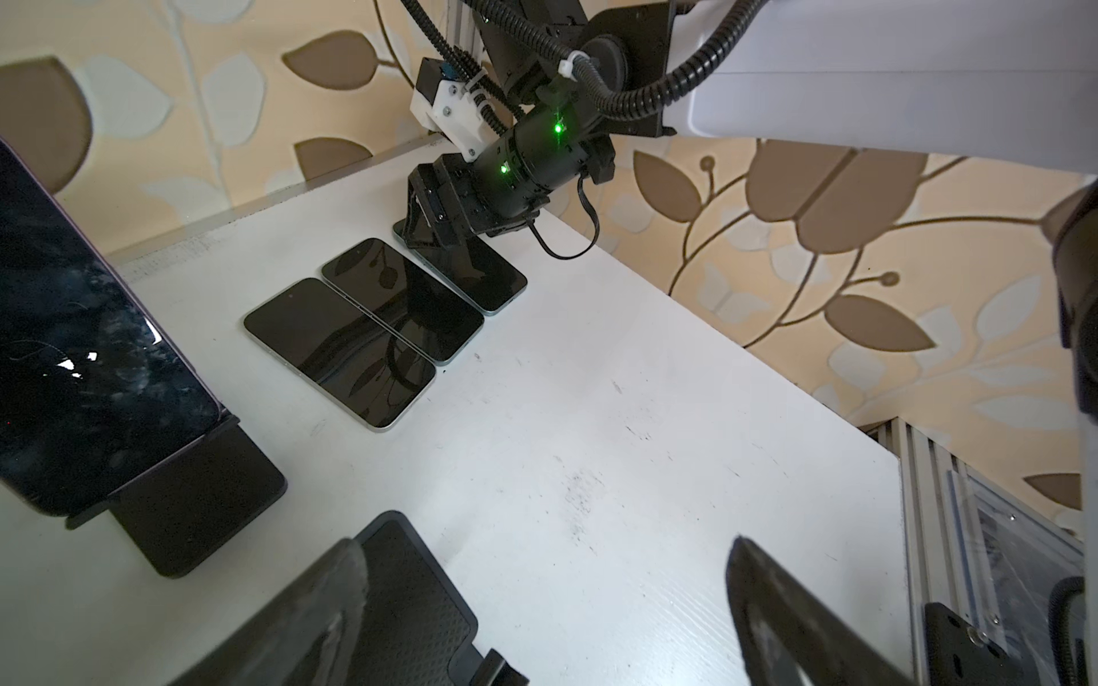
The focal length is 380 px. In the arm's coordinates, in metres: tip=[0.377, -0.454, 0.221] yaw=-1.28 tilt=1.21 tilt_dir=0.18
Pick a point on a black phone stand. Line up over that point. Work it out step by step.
Black phone stand: at (196, 498)
Where the gripper would land: (482, 624)
Error right in the picture ≈ -0.172 m
Error up in the picture ≈ 0.067 m
Picture right, in the arm's axes = (cos(yaw), sin(yaw)) = (cos(-1.28), sin(-1.28)) = (0.287, -0.958)
Picture up, in the arm's axes = (-sin(yaw), cos(yaw)) = (0.958, 0.287)
Move = error right * picture right + error up * picture up = -0.172 * (0.287, -0.958) + 0.067 * (0.958, 0.287) = (0.015, 0.184) m
Target = tip + move = (0.377, -0.454) + (0.015, 0.184) = (0.392, -0.270) m
Distance to move = sqrt(0.015^2 + 0.184^2) = 0.185 m
Lined up to begin with (within 0.02 m)? 0.185 >= 0.02, so no
